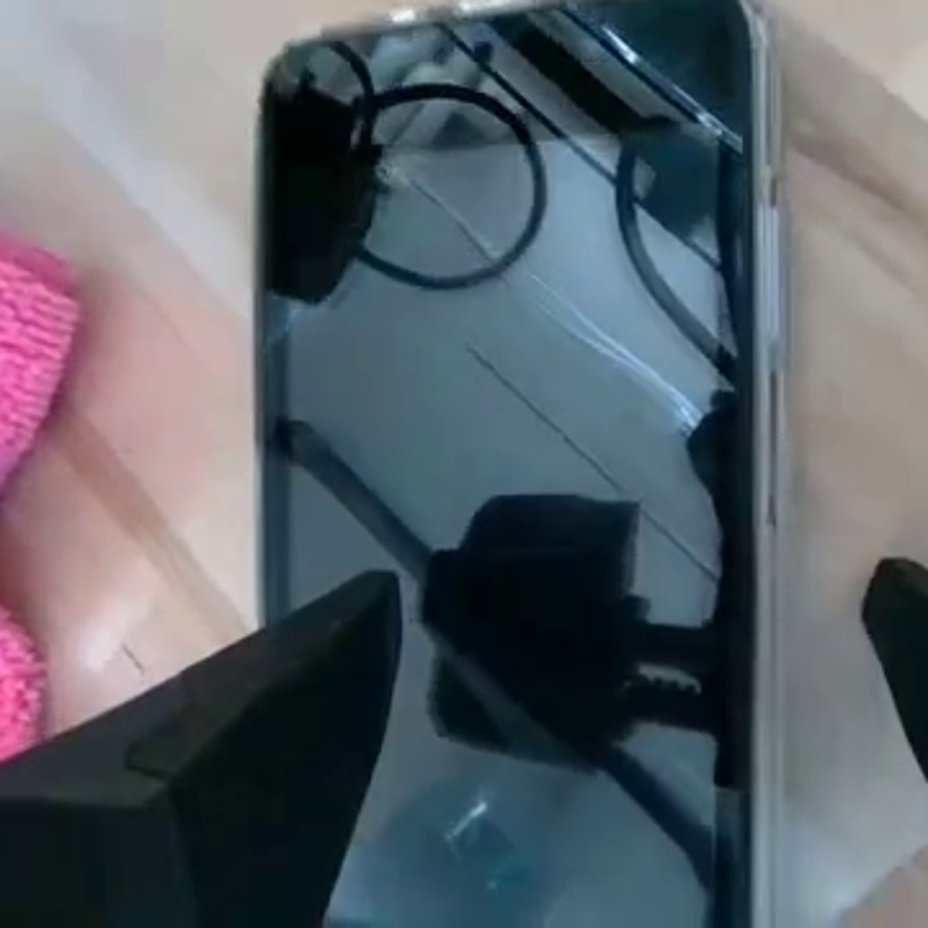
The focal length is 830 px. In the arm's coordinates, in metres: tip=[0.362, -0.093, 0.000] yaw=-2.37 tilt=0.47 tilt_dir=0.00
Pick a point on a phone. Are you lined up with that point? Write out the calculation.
Phone: at (529, 387)
Going straight down, the gripper lands at: (659, 607)
Offset right in the image ≈ -0.016 m
Offset up in the image ≈ 0.029 m
Image right, in the arm's axes = (cos(yaw), sin(yaw)) = (cos(-2.37), sin(-2.37)) = (-0.717, -0.697)
Image up, in the arm's axes = (-sin(yaw), cos(yaw)) = (0.697, -0.717)
Move = offset right × image right + offset up × image up = -0.016 × (-0.717, -0.697) + 0.029 × (0.697, -0.717) = (0.032, -0.010) m
Goal = tip + move = (0.362, -0.093) + (0.032, -0.010) = (0.394, -0.103) m
Length of the move = √(0.032² + (-0.010)²) = 0.034 m
Lined up (within 0.02 m)? 0.034 ≥ 0.02, so no
